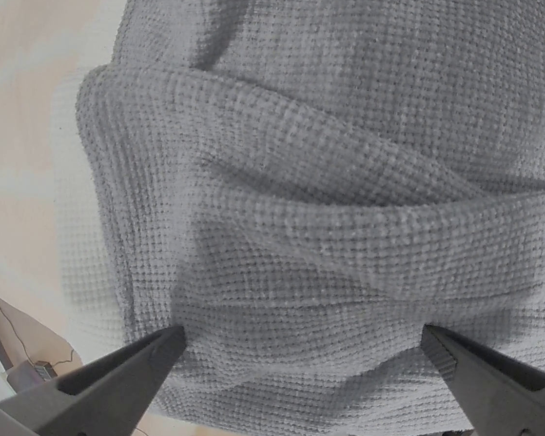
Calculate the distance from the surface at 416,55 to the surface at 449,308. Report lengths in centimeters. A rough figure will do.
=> 9
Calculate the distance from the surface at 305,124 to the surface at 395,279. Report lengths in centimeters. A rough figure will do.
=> 6
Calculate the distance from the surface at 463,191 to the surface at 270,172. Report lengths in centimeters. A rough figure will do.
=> 7
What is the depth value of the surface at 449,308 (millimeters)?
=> 73
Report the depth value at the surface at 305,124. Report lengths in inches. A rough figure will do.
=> 3
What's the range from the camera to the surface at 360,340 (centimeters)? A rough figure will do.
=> 9
